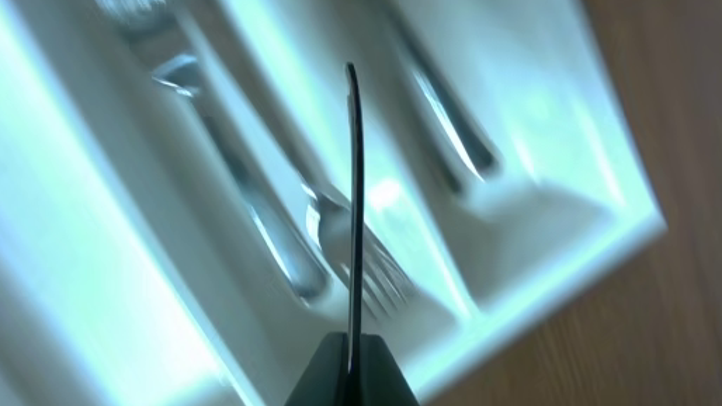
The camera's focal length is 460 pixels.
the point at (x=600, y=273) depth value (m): 0.300
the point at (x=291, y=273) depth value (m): 0.234
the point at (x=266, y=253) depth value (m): 0.229
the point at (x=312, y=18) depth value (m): 0.227
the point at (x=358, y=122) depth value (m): 0.235
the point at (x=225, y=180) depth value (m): 0.220
